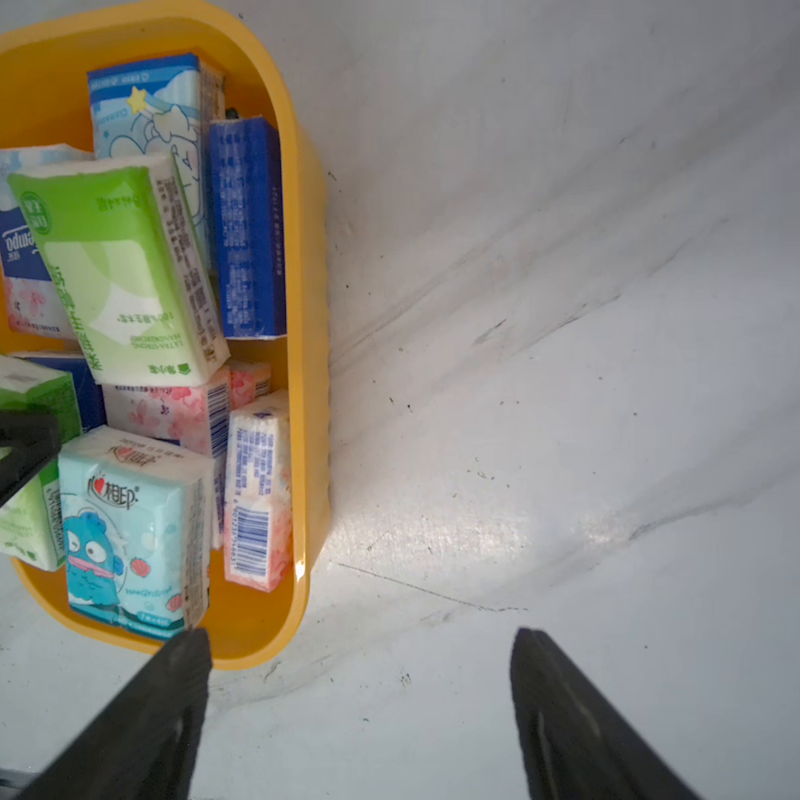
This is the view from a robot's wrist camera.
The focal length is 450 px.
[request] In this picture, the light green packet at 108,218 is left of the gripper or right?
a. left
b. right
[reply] a
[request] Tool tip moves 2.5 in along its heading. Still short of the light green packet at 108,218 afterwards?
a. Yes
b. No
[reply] a
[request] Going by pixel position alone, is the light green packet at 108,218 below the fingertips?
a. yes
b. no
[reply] b
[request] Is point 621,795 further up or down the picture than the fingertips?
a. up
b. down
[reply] b
